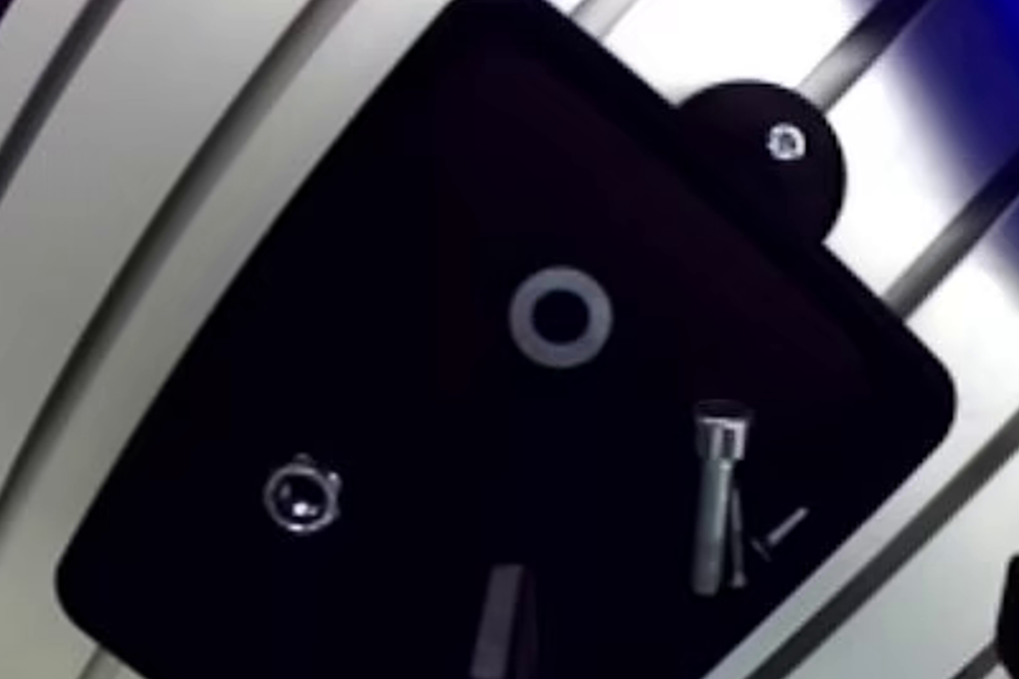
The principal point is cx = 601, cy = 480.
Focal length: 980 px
Q1. Measured from the camera, what are the coordinates of the flat washer along x right, y down, z forward? Please use centimeters.
A1. [-1.0, -3.8, 22.2]

